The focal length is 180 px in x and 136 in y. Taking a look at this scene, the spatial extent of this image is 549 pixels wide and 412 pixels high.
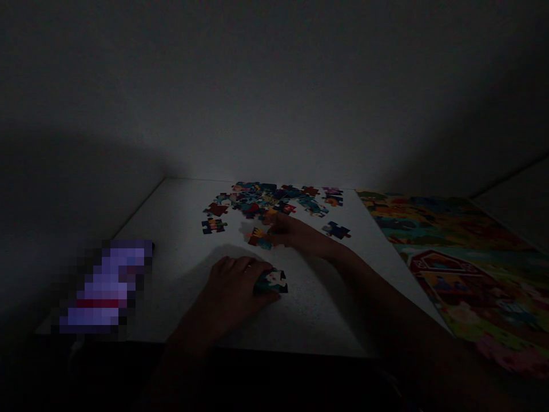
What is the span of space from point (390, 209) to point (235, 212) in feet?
1.336

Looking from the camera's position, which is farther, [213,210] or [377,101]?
[377,101]

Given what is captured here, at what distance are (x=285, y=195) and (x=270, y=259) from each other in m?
0.237

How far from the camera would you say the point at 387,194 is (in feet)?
1.914

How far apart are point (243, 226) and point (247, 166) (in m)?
0.266

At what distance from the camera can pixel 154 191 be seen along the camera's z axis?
443 millimetres

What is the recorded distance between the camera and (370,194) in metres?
0.573

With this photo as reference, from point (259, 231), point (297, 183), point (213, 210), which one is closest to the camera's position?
point (259, 231)

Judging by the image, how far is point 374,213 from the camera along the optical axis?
1.622ft

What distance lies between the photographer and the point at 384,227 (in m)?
0.457

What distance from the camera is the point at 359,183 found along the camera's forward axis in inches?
22.90

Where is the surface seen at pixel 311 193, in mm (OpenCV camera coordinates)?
(99, -47, 525)

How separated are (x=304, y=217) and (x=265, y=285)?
0.221 m

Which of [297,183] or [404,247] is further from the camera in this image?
[297,183]

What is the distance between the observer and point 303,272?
32.5 cm

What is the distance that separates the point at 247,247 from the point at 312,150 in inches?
16.84

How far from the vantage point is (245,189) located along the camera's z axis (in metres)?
0.492

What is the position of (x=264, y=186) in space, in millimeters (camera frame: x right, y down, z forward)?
(-32, -76, 519)

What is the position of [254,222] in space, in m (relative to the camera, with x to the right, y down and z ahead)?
(-0.047, 0.050, 0.404)

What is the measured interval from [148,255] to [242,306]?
0.216 meters

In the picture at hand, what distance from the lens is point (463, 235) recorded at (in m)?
0.484

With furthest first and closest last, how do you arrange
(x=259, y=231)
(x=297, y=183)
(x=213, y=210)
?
(x=297, y=183) → (x=213, y=210) → (x=259, y=231)
